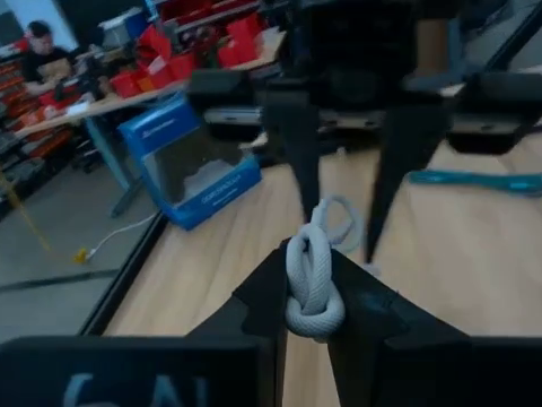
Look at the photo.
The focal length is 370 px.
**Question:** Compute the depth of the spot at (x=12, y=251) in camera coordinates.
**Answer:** 2.87 metres.

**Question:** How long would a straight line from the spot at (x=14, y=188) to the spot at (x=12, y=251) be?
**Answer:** 1.25 metres.

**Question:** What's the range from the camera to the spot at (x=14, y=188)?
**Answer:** 3.80 metres.

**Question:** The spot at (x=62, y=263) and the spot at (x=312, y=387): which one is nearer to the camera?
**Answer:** The spot at (x=312, y=387).

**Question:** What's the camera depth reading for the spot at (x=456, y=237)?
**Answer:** 0.41 metres.

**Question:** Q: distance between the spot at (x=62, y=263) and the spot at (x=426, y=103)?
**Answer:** 2.77 metres.

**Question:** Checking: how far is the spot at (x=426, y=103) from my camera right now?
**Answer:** 0.18 metres.

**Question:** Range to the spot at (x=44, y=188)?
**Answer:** 3.97 metres.

